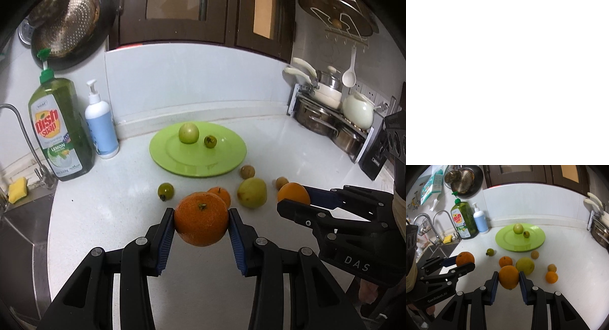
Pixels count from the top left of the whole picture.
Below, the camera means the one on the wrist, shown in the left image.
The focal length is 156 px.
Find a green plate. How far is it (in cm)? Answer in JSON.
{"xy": [228, 162], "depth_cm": 31.5}
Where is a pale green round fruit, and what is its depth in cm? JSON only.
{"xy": [188, 133], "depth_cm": 35.5}
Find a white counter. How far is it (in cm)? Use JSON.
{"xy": [106, 216], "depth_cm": 22.0}
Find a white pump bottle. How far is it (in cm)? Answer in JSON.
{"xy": [101, 121], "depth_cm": 26.6}
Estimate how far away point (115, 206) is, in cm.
23.7
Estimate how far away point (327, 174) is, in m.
0.331
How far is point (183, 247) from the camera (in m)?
0.197
